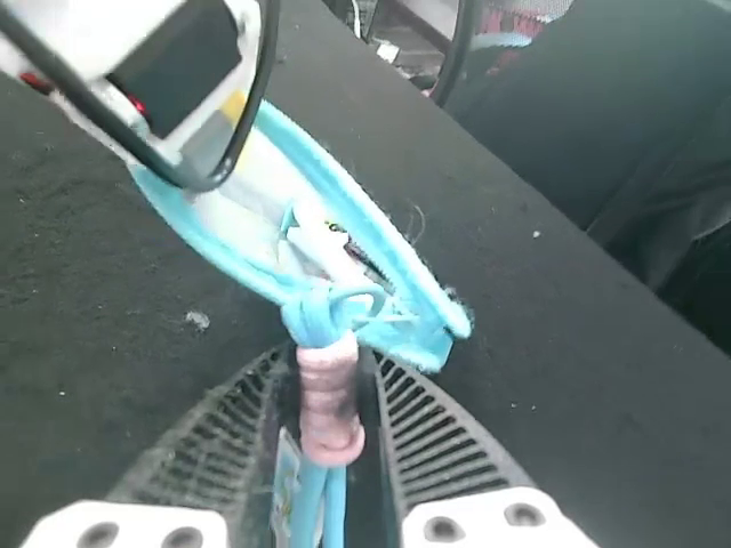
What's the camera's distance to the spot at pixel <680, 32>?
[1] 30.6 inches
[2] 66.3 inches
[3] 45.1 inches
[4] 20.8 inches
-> [4]
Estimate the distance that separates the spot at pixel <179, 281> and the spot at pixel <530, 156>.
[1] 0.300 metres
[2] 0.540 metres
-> [2]
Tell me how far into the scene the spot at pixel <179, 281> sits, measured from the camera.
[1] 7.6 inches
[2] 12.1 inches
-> [2]
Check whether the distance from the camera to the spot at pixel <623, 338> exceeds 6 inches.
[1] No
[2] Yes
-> [2]
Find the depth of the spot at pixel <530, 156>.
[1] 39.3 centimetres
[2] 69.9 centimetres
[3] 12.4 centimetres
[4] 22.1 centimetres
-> [2]
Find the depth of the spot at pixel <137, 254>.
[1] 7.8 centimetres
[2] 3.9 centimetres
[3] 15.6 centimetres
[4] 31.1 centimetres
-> [4]
